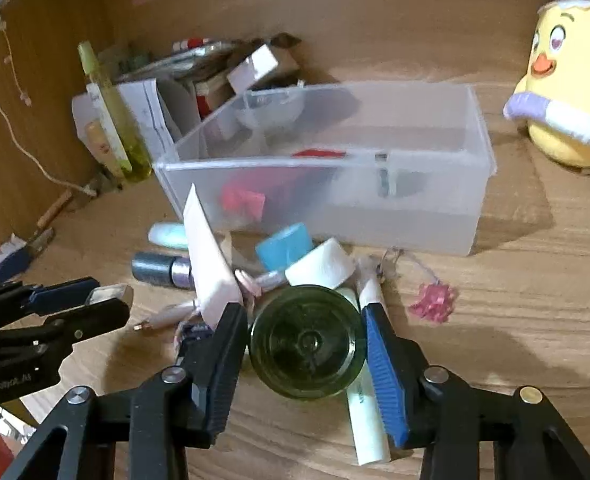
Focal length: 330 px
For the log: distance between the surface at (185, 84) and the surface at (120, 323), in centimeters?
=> 31.3 cm.
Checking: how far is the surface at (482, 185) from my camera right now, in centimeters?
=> 16.6 cm.
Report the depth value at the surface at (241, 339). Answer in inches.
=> 4.2 in.
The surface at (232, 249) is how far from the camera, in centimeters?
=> 27.6 cm.
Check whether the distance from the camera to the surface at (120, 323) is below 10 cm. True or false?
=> False.
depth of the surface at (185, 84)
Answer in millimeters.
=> 366 mm.
